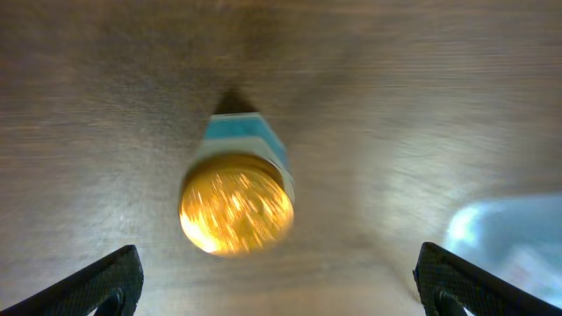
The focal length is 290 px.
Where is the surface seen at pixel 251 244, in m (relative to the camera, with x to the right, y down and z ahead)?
(-0.011, 0.032, 0.106)

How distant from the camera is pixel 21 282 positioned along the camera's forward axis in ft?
0.59

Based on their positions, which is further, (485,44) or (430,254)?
(485,44)

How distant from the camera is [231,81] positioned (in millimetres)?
134

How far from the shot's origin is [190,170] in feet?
0.33

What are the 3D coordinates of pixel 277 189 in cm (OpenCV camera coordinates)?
(-0.2, 1.0, 9.8)

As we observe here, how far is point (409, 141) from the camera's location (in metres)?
0.16

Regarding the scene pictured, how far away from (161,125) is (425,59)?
133 mm

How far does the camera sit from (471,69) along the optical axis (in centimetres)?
14.1

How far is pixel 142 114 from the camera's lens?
0.14m

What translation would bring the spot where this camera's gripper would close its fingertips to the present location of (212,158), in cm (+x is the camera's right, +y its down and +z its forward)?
(-2.3, -3.4, 0.2)

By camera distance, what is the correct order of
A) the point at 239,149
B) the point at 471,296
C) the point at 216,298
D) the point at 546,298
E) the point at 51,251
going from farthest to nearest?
the point at 546,298
the point at 216,298
the point at 51,251
the point at 239,149
the point at 471,296

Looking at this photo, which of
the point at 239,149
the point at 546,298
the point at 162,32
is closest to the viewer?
the point at 239,149

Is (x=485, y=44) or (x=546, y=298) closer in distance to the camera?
(x=485, y=44)

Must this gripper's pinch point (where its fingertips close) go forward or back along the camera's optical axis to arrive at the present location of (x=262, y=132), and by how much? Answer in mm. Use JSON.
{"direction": "forward", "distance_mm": 36}

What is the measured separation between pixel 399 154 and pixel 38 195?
199 millimetres

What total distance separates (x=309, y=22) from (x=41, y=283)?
0.22 metres

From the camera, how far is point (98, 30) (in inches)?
4.71

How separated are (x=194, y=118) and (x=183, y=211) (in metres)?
0.06

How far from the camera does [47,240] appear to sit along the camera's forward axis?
0.546 ft

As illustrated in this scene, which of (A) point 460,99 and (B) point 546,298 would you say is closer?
(A) point 460,99

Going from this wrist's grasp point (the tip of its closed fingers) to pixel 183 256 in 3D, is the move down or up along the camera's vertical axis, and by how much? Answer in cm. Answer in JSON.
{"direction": "down", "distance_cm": 2.9}

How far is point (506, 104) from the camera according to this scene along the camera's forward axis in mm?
150

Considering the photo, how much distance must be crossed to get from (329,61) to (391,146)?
5.8 cm

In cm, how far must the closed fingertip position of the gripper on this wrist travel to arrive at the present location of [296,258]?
10.2

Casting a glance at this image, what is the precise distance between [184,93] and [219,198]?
0.06 metres

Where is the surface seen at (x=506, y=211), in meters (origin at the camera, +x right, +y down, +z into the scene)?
(0.148, 0.035, 0.186)
